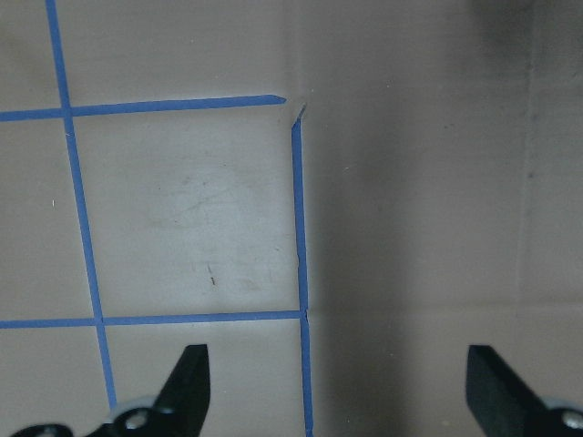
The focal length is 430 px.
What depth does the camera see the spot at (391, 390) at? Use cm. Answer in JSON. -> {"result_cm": 50.6}
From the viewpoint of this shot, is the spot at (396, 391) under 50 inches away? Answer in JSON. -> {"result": true}
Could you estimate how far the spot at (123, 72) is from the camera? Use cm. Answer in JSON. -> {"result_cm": 43.1}
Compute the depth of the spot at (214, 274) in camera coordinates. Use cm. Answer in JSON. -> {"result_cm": 47.8}
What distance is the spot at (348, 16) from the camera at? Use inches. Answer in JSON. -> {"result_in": 16.4}
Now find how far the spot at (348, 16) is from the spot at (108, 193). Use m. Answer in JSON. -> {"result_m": 0.309}
